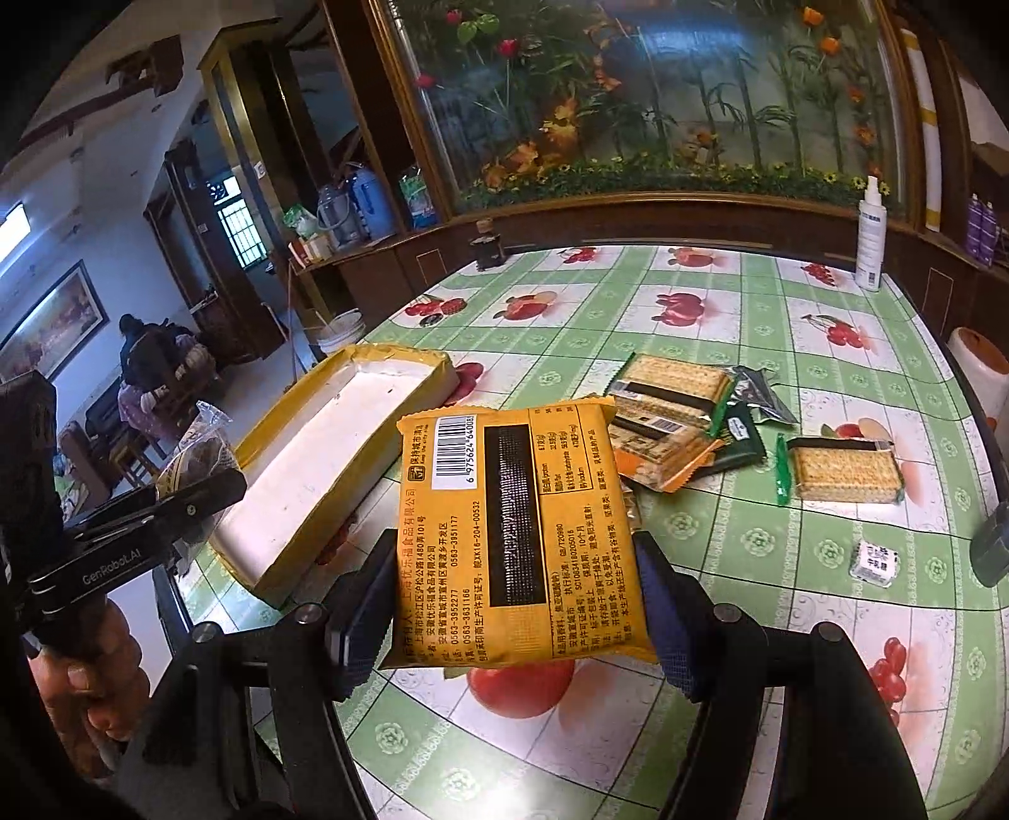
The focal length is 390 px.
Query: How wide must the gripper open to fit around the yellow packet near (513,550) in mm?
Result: 66
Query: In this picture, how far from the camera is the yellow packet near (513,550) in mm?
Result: 103
